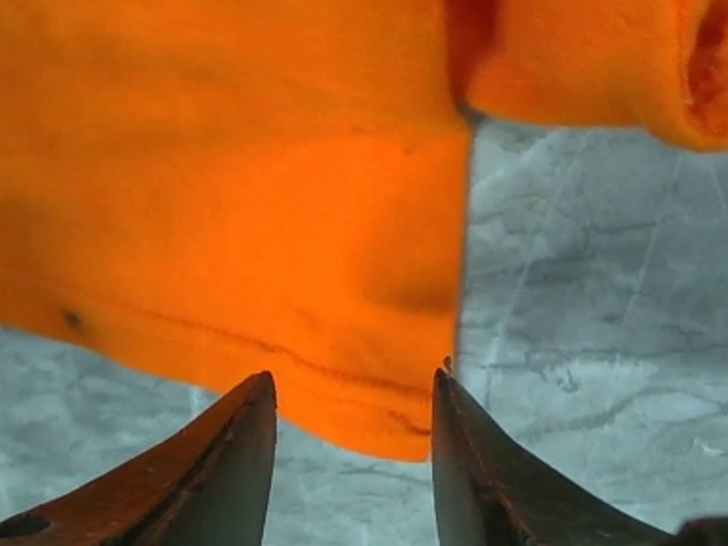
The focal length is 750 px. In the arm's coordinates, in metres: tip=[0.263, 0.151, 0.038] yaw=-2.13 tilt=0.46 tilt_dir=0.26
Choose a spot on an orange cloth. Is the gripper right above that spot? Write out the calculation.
Orange cloth: pixel (120, 103)
Spot straight below the gripper: (391, 331)
Error right in the picture ≈ -0.057 m
Error up in the picture ≈ 0.049 m
Picture right, in the arm's axes = (cos(yaw), sin(yaw)) = (cos(-2.13), sin(-2.13)) = (-0.531, -0.848)
Picture up, in the arm's axes = (-sin(yaw), cos(yaw)) = (0.848, -0.531)
Move = error right × picture right + error up × picture up = -0.057 × (-0.531, -0.848) + 0.049 × (0.848, -0.531) = (0.072, 0.022) m
New position = tip + move = (0.263, 0.151) + (0.072, 0.022) = (0.335, 0.173) m
Length of the move = √(0.072² + 0.022²) = 0.075 m
Lined up (within 0.02 m)? 0.075 ≥ 0.02, so no
